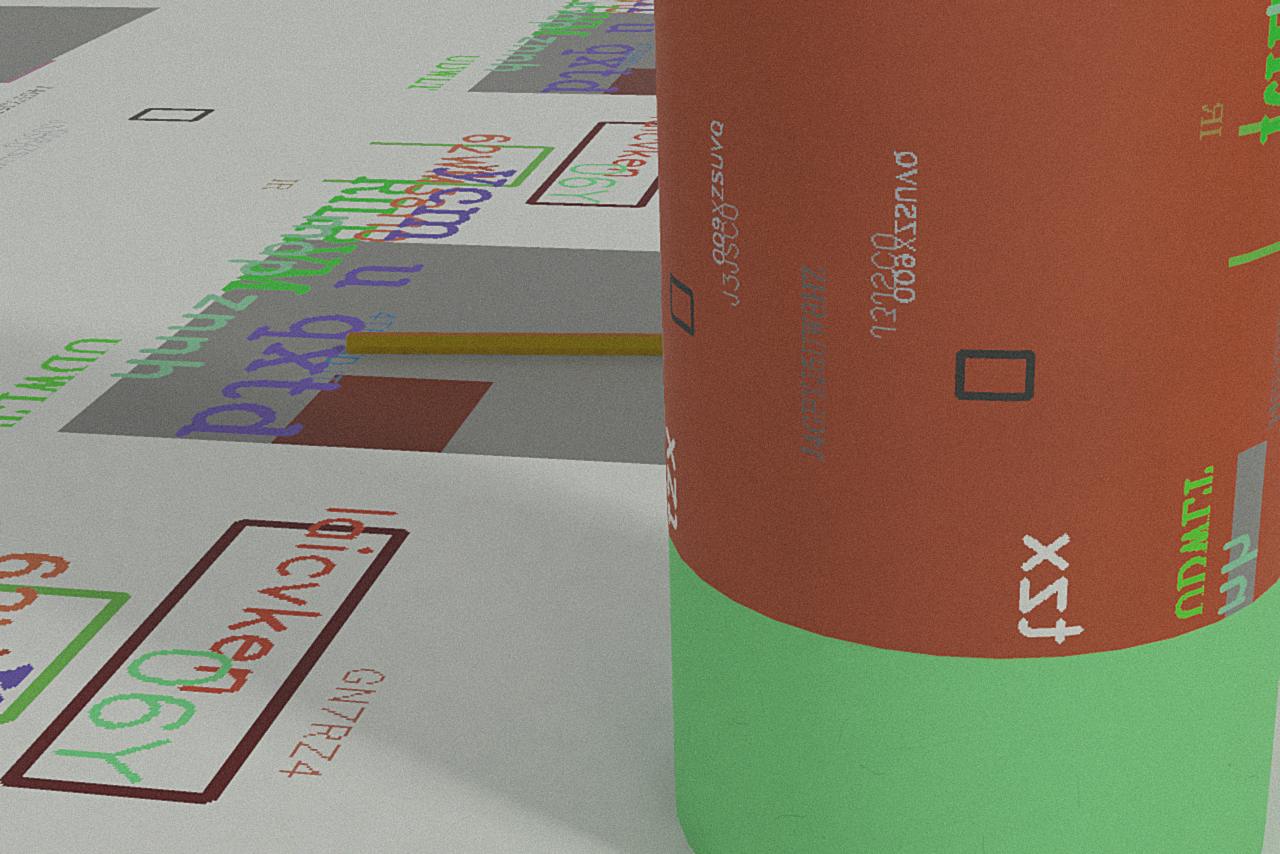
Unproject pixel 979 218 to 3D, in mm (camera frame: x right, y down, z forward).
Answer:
(34, -21, 212)

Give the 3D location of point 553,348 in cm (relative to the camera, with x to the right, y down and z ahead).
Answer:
(-1.8, -1.6, 43.9)

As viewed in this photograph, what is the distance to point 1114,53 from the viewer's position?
20.6 centimetres

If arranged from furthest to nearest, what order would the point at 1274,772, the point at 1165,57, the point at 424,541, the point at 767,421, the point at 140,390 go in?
the point at 140,390 → the point at 424,541 → the point at 1274,772 → the point at 767,421 → the point at 1165,57

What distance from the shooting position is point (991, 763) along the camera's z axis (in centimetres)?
23.5

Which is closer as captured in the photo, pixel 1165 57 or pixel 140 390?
pixel 1165 57

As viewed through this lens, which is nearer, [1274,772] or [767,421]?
[767,421]

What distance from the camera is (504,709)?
304 millimetres

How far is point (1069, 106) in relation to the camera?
0.208m

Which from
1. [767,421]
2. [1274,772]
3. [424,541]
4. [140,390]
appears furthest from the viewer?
[140,390]

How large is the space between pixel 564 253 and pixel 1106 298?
0.299 m

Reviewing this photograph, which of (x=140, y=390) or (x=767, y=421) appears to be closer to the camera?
(x=767, y=421)

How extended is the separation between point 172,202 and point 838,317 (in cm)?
36.7

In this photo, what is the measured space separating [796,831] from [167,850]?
0.271ft

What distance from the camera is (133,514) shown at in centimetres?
37.2

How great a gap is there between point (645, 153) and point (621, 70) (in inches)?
4.16

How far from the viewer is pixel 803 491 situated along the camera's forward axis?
232 mm

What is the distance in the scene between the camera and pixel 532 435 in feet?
1.313

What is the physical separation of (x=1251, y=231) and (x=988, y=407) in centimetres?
3.3

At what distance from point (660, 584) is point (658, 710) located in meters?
0.040

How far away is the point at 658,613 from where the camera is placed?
13.02 inches

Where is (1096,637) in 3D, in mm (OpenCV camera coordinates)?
(49, 23, 230)

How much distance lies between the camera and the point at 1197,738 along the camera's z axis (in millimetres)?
241
